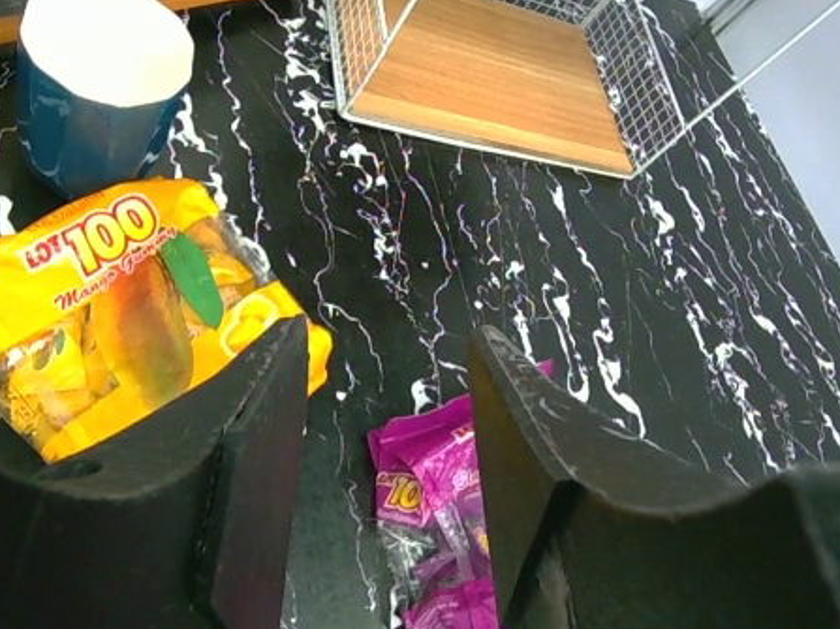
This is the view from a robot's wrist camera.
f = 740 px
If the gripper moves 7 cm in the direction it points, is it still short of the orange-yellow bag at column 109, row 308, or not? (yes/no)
Yes
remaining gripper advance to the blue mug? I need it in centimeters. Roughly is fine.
Around 22 cm forward.
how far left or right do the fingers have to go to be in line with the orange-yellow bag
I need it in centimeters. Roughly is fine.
Something like 14 cm to the left.
